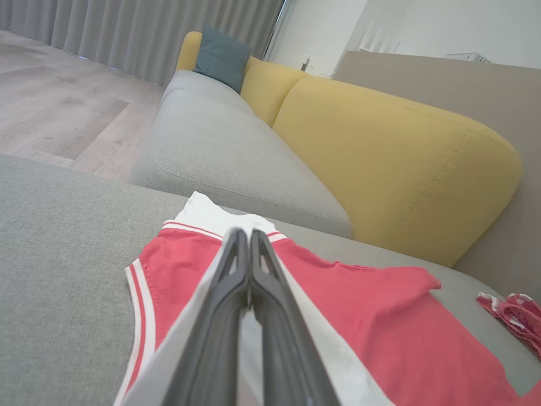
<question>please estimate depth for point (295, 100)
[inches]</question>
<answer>That's 57.1 inches.</answer>
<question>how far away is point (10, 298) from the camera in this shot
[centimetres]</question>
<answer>Somewhere near 16.6 centimetres.</answer>
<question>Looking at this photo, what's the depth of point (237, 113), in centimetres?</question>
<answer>130.0 centimetres.</answer>
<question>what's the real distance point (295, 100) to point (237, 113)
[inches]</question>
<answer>Close to 13.3 inches.</answer>
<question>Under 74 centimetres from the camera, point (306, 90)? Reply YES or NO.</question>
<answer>NO</answer>
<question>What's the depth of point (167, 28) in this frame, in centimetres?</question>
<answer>Around 303.3 centimetres.</answer>
